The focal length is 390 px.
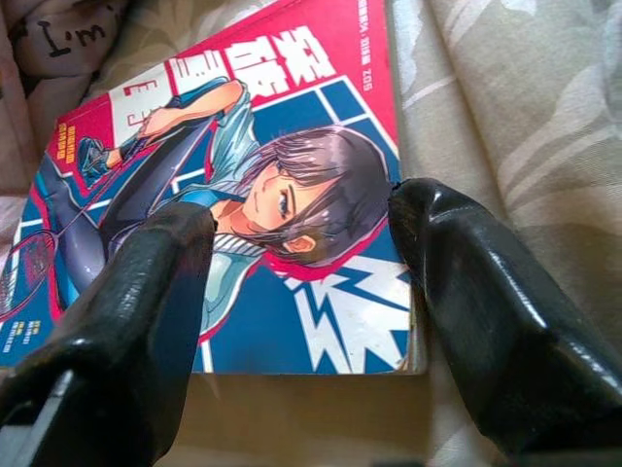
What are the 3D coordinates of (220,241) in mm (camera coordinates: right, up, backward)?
(-31, -3, -141)

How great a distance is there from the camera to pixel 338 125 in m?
0.132

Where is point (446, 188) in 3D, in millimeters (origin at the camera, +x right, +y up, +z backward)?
(34, 11, -94)

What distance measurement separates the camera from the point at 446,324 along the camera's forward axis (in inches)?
3.37

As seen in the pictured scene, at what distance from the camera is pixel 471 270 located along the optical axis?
2.75 inches

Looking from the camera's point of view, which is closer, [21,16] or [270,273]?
[270,273]

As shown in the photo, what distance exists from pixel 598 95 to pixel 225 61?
0.479 feet

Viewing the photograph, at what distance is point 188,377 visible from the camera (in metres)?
0.079

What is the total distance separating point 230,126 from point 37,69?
158mm

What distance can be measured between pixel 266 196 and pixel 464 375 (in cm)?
8.6

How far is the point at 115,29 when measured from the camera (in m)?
0.248

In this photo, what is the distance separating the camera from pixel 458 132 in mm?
110

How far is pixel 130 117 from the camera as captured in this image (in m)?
0.207

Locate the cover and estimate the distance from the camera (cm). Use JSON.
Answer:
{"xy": [243, 165], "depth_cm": 15.0}

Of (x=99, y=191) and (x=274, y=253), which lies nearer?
(x=274, y=253)

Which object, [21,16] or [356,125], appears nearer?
[356,125]

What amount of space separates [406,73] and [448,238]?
7.0 centimetres

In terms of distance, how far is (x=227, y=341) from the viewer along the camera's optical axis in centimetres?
12.3
